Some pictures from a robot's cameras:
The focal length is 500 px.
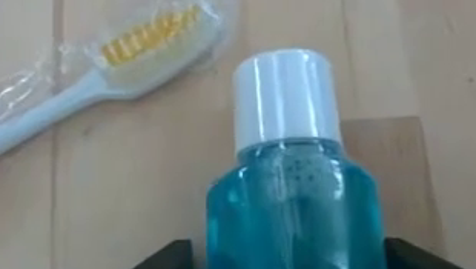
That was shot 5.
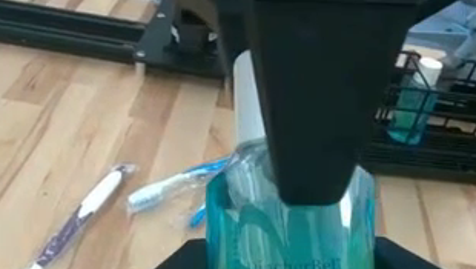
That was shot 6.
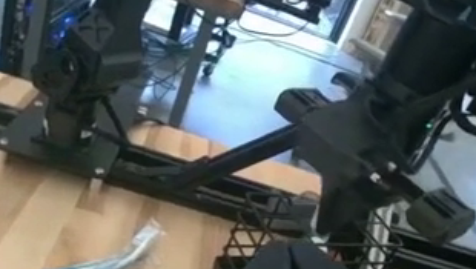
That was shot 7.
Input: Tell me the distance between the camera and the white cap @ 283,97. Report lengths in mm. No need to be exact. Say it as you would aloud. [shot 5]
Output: one hundred millimetres
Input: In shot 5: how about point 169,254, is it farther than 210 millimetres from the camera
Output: nope
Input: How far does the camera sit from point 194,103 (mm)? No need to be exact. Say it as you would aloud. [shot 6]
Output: five hundred sixty-two millimetres
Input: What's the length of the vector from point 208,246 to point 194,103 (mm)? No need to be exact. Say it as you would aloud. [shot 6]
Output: four hundred seventy-one millimetres
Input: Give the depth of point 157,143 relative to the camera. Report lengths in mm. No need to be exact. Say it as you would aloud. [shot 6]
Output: four hundred ninety-nine millimetres
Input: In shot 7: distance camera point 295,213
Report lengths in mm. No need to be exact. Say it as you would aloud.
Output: five hundred fifty-six millimetres
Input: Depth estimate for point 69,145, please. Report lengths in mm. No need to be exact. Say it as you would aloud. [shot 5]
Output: one hundred seventeen millimetres
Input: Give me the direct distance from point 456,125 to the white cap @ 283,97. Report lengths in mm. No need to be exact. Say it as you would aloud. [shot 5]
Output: fifty-two millimetres
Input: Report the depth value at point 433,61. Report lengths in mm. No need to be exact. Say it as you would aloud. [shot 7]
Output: three hundred forty-one millimetres
